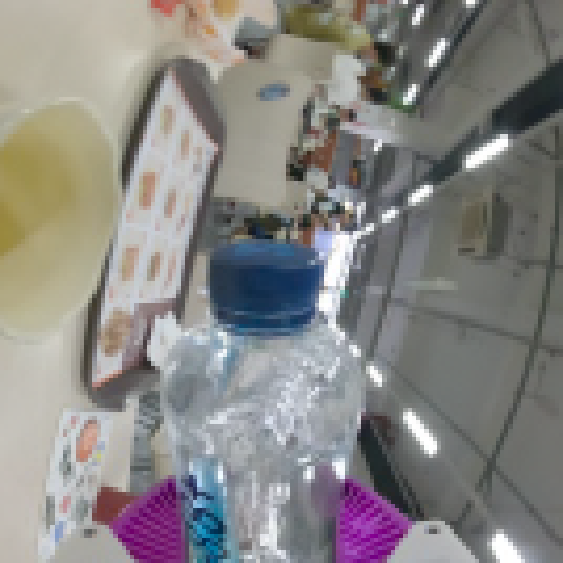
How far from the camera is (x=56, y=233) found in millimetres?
154

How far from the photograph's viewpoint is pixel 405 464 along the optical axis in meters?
4.971

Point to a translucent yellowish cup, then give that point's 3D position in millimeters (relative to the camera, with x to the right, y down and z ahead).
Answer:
(31, 212), at (-126, -40, 153)

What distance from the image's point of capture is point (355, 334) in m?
7.960

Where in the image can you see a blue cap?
(266, 283)

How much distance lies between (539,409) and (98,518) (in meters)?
3.700

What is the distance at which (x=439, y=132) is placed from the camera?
20.598 ft

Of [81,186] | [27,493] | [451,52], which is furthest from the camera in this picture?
[451,52]

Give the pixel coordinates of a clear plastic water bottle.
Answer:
[254, 434]

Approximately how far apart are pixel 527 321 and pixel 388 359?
12.515 ft

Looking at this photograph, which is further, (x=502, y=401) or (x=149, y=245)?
(x=502, y=401)

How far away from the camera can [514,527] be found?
7.596ft

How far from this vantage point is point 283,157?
0.784m

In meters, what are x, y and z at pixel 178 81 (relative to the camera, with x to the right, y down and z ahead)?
(-0.117, -0.244, 0.379)

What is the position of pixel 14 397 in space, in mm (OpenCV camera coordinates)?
(-211, 83, 222)

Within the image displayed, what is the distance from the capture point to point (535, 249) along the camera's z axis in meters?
3.356

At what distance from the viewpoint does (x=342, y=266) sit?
26.005 feet

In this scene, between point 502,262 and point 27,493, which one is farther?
point 502,262

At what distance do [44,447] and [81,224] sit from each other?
25.0 centimetres

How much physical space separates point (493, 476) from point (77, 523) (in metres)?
4.012
